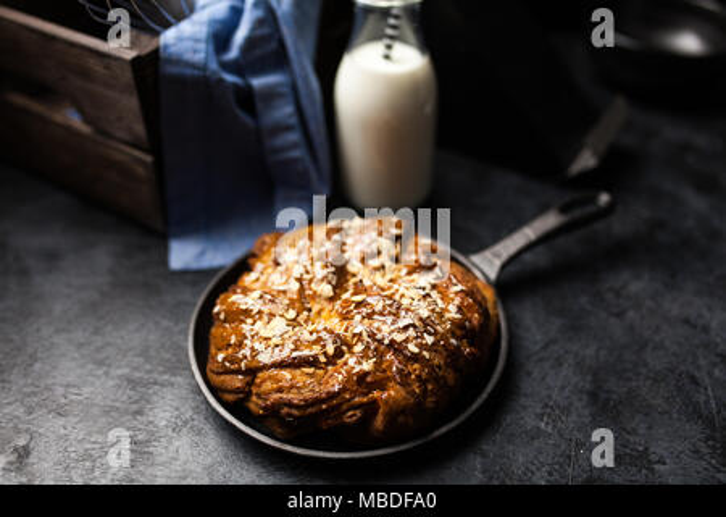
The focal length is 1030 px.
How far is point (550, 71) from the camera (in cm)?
94.3
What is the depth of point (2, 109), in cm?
89.1
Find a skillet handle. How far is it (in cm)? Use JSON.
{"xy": [544, 230], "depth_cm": 82.8}
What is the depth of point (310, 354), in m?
0.680
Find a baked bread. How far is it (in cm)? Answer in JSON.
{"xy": [349, 332], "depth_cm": 69.3}
